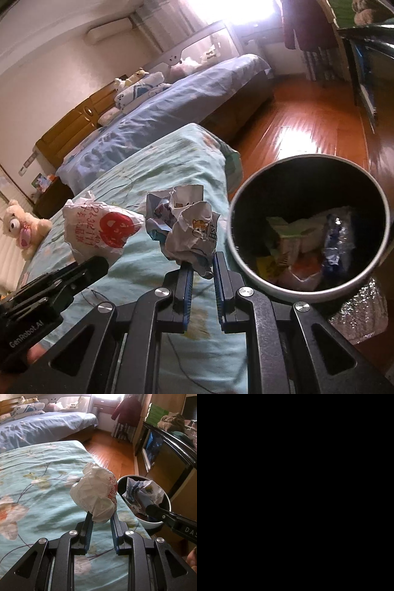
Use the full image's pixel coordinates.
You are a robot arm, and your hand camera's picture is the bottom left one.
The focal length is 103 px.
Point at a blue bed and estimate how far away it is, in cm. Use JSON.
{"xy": [36, 426], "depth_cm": 50.0}
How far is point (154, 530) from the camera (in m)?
0.25
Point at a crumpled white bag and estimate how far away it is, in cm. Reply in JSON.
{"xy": [95, 493], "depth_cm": 9.8}
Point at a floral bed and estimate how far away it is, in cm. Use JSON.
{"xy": [22, 481], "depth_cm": 19.5}
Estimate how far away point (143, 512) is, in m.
0.17
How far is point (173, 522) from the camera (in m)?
0.10
